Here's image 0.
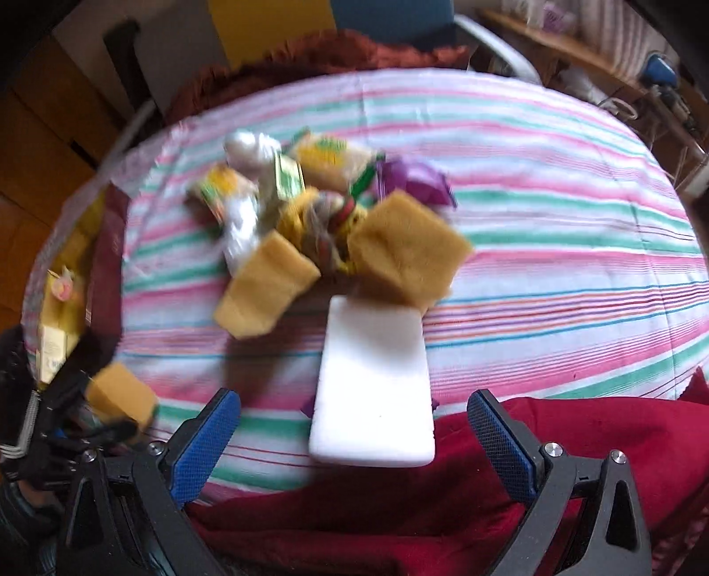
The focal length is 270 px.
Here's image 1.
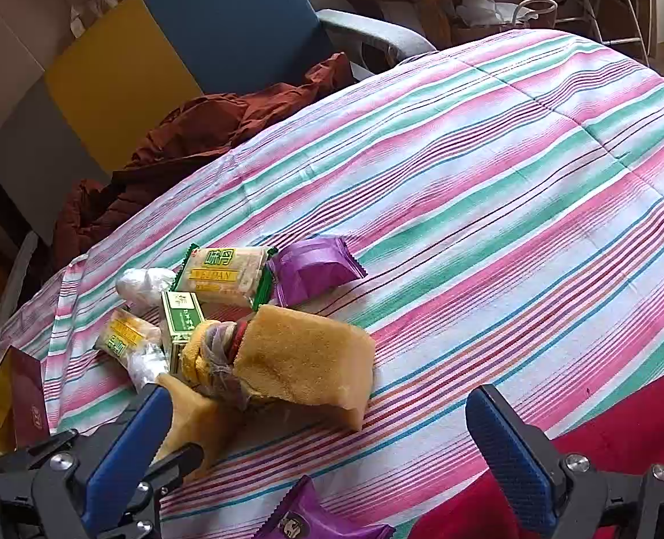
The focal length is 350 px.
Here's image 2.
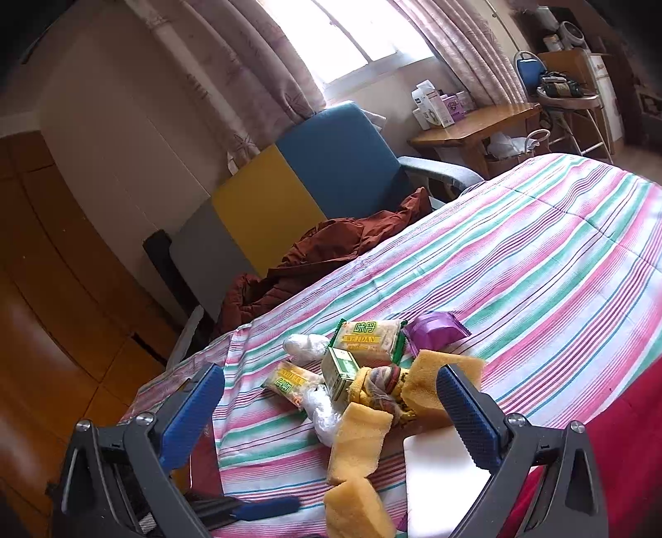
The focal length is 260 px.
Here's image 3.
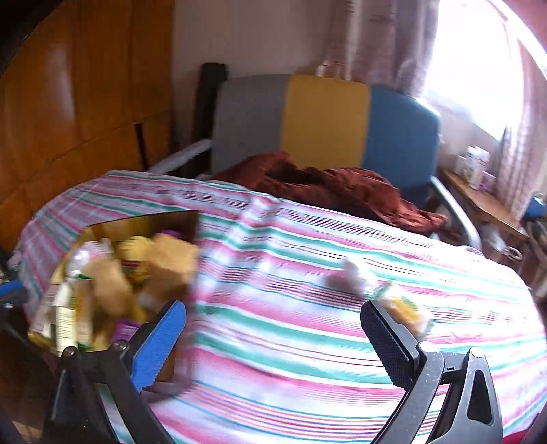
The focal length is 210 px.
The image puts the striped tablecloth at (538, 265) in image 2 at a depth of 244 mm.
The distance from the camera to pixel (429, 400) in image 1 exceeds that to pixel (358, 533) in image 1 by 55 mm.
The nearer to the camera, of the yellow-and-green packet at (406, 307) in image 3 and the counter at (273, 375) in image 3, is the counter.
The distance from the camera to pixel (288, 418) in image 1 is 219 mm.
